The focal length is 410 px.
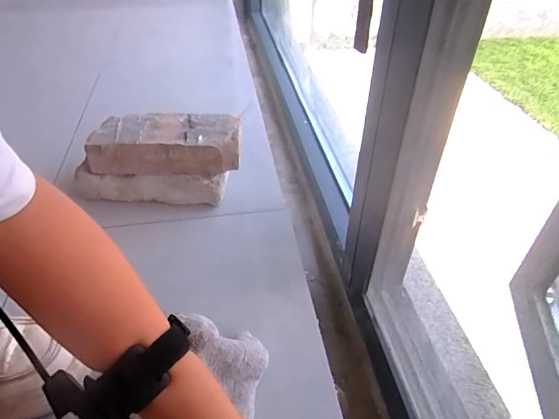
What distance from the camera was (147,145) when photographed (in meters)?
0.626

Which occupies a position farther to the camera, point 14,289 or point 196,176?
point 196,176

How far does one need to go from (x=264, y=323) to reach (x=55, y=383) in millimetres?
279

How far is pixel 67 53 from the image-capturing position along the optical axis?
4.411 feet

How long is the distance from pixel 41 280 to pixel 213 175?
15.65 inches

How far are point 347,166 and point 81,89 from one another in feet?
2.816

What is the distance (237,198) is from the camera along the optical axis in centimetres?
71.2

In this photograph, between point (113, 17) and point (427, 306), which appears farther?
point (113, 17)

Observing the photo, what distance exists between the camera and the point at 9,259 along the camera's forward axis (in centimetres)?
27.4

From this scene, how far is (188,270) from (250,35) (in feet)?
4.460

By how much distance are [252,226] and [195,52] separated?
804 mm

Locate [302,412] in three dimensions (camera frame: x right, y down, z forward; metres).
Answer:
(0.025, 0.226, 0.452)

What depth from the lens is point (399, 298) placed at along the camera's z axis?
25.40 inches

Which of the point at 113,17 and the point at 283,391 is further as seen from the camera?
the point at 113,17

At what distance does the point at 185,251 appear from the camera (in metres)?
0.628

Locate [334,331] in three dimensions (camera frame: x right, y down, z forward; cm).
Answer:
(9.5, 21.1, 70.0)

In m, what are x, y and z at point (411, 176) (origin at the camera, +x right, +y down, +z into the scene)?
(0.150, -0.037, 0.462)

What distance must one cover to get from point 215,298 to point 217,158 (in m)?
0.218

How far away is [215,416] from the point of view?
27.2 centimetres

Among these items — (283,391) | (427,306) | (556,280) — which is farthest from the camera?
(427,306)

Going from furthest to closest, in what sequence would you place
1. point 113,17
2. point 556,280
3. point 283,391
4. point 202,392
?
point 113,17
point 556,280
point 283,391
point 202,392

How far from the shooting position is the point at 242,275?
598mm

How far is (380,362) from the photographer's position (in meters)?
0.634
